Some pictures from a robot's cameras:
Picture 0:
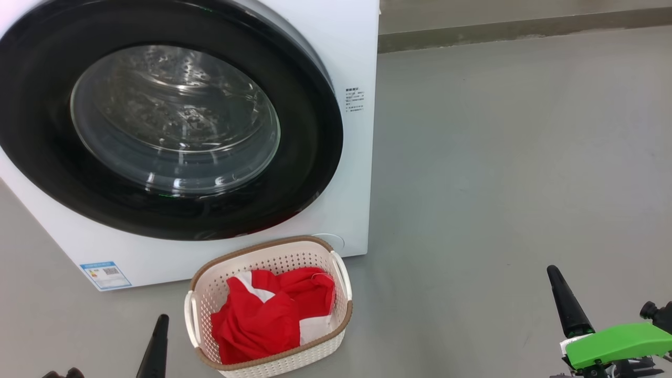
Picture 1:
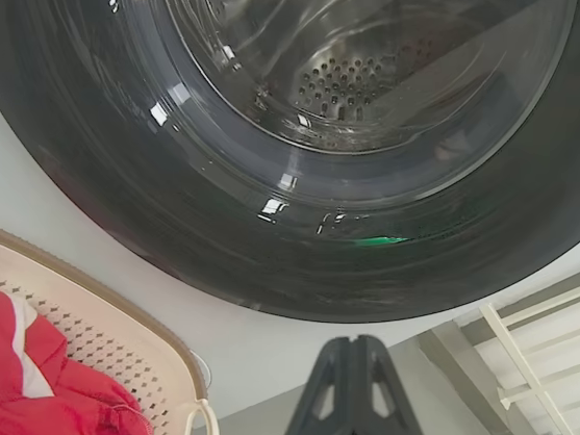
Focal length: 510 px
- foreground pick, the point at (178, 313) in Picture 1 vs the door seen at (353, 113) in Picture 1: The door seen at (353, 113) in Picture 1
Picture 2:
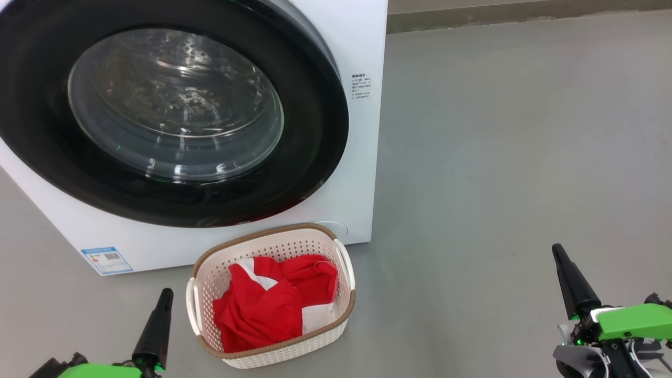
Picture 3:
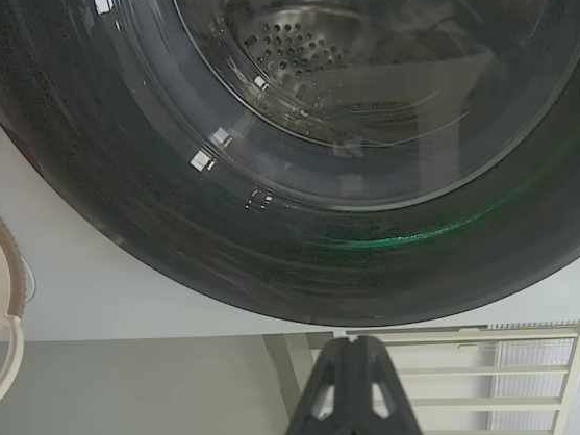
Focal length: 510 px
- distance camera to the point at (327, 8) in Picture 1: 38.5 cm
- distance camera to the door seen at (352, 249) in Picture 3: 39.6 cm
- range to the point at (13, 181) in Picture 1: 45.1 cm
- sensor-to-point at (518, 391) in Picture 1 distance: 183.4 cm
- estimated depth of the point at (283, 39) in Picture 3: 37.8 cm
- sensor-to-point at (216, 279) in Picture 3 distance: 40.6 cm
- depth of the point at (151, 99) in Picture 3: 38.1 cm
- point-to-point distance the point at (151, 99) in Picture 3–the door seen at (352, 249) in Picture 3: 18.1 cm
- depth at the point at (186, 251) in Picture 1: 41.3 cm
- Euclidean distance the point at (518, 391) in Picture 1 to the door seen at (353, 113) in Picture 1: 180.7 cm
